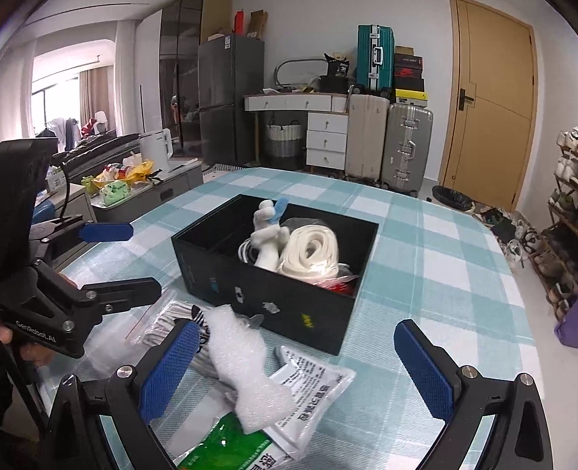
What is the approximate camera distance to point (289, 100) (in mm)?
1941

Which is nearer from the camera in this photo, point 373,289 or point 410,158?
point 373,289

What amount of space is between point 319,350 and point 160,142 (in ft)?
4.01

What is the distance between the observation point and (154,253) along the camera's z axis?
325mm

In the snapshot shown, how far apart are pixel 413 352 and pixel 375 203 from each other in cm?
47.0

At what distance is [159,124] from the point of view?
2809 mm

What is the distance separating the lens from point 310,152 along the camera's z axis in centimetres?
207.5

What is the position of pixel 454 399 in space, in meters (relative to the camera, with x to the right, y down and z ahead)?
(0.051, 0.050, 0.046)

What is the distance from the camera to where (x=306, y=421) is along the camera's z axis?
127 millimetres

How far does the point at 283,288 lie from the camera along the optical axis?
181 millimetres

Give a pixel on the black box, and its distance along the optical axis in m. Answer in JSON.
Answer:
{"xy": [285, 308], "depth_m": 0.192}

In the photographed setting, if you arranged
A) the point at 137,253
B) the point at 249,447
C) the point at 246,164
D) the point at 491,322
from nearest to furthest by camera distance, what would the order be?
the point at 249,447 → the point at 491,322 → the point at 137,253 → the point at 246,164

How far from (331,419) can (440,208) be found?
55.3cm

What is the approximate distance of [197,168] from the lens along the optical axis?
1.19m

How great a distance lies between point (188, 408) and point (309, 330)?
0.12 metres

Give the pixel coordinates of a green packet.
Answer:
(224,457)

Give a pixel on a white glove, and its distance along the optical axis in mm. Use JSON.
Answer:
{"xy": [268, 235], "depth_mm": 215}

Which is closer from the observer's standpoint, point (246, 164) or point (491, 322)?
point (491, 322)

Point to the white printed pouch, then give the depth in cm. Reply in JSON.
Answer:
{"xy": [312, 392], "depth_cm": 15.1}

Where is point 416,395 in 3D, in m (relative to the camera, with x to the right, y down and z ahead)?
(0.111, 0.137, 0.148)

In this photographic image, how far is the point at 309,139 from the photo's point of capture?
79.30 inches
